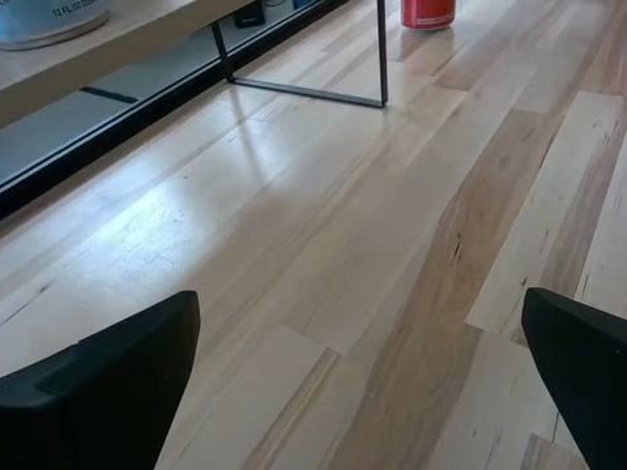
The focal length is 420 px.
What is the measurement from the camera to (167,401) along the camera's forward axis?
9.0cm

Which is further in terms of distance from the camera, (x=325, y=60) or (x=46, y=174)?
(x=325, y=60)

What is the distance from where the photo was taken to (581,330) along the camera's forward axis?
0.08m

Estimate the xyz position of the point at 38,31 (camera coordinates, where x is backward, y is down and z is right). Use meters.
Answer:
(-0.176, -0.084, -0.114)

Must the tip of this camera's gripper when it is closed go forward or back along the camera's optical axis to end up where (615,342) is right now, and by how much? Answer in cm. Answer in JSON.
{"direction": "back", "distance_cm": 3.5}

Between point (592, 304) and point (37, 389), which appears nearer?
point (37, 389)

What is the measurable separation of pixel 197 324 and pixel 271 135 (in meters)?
0.31

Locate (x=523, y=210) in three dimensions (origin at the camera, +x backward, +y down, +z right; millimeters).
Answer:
(-274, -16, 138)

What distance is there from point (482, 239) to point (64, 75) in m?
0.23

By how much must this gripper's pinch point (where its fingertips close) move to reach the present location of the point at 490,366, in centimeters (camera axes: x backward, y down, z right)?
(-9.2, 4.3, 7.3)

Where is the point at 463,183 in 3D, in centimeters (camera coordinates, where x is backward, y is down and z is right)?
(-30.3, -3.7, 10.8)

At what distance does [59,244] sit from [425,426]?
0.29 metres

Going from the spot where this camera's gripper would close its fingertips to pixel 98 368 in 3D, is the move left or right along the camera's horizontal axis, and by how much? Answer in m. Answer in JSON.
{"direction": "left", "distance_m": 0.047}

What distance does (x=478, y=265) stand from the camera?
9.68 inches

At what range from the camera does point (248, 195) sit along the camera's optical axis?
332mm

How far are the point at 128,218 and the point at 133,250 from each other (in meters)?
0.04

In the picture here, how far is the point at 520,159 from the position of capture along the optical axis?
12.28 inches

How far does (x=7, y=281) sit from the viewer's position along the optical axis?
300 mm

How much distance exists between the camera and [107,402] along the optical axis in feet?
0.23

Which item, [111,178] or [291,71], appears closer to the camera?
[111,178]

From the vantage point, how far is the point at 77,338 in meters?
0.25

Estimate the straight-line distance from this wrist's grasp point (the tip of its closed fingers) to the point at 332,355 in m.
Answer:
0.12

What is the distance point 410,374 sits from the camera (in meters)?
0.20

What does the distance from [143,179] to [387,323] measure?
0.25m

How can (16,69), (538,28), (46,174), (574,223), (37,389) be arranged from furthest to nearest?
(538,28) > (46,174) > (574,223) > (16,69) > (37,389)

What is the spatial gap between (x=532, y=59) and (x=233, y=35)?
0.37 m

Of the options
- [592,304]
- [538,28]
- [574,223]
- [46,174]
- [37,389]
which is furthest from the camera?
[538,28]
